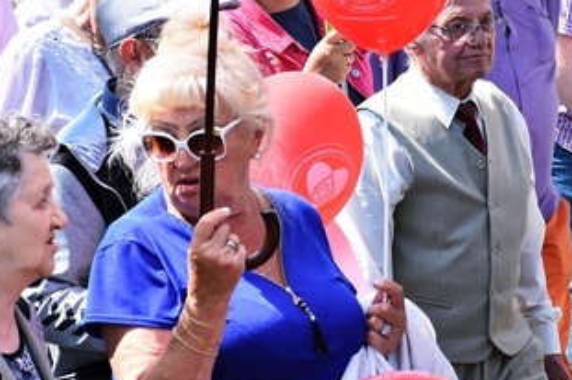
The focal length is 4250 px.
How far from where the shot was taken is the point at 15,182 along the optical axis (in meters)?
7.98

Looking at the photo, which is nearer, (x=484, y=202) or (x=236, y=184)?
(x=236, y=184)

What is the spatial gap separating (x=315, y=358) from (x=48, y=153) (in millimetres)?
655

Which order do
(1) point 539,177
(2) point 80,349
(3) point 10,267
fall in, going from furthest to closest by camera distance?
(1) point 539,177
(2) point 80,349
(3) point 10,267

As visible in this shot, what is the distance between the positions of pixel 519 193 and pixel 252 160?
100 inches

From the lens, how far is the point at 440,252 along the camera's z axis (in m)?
11.0

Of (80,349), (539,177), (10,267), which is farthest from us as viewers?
(539,177)

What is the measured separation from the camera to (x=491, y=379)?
11.1 m

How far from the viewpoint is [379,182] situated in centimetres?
1093

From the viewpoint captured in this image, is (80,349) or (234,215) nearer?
(234,215)

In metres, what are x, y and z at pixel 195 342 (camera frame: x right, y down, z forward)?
(-0.16, 0.27, 7.57)

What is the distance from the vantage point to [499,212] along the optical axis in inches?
436

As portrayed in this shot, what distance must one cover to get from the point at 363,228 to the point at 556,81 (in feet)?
15.9

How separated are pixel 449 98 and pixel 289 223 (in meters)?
2.77

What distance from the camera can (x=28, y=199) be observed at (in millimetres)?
7990

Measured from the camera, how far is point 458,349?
1099 centimetres

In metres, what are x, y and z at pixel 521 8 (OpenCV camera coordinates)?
(0.81, -0.62, 14.54)

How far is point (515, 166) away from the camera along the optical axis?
1125 cm

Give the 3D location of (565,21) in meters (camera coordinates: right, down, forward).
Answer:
(1.03, -0.63, 15.72)

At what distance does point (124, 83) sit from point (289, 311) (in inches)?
73.2

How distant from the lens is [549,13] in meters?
15.1

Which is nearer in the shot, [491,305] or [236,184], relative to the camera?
[236,184]

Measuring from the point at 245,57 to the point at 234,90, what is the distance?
29 centimetres
